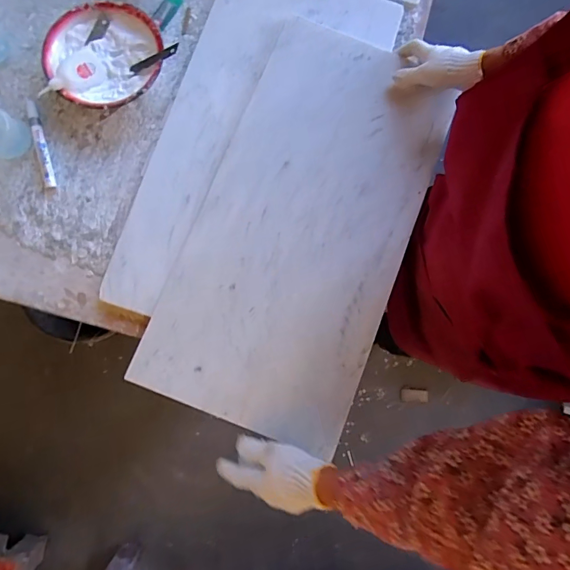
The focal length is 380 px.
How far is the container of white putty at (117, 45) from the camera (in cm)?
59.3
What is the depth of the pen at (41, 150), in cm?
58.6
